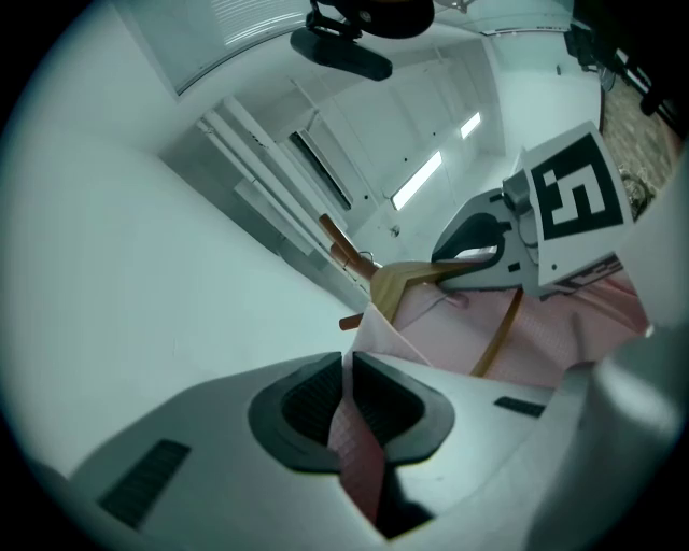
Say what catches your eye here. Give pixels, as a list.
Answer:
- fabric [354,446]

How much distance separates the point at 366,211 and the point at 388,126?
2.905 feet

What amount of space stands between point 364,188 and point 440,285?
1.529 meters

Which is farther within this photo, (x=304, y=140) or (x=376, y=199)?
(x=376, y=199)

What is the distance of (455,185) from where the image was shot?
2.135m

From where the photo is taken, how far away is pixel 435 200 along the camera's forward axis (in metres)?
2.021

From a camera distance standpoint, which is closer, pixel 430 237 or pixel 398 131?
pixel 398 131

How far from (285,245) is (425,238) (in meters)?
2.004

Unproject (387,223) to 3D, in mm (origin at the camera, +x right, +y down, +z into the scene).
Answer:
(470, -594, 1764)

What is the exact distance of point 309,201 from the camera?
99.1 cm

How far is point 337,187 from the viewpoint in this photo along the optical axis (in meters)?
1.135

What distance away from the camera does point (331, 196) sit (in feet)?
3.763

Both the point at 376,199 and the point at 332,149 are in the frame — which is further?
the point at 376,199

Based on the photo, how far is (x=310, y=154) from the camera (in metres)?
0.901

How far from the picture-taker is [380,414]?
0.243ft

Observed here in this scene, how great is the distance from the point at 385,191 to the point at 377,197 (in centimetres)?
13.5

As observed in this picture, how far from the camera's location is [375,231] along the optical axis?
172.6 cm

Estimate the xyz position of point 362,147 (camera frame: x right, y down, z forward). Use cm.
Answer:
(14.7, -112.6, 121.2)
